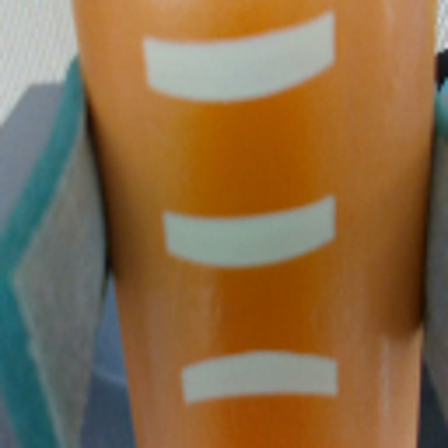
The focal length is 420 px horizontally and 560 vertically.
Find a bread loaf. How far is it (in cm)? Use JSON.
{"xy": [246, 211], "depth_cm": 6.3}
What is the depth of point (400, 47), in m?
0.06
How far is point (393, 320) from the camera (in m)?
0.08
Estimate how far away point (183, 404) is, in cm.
7.6
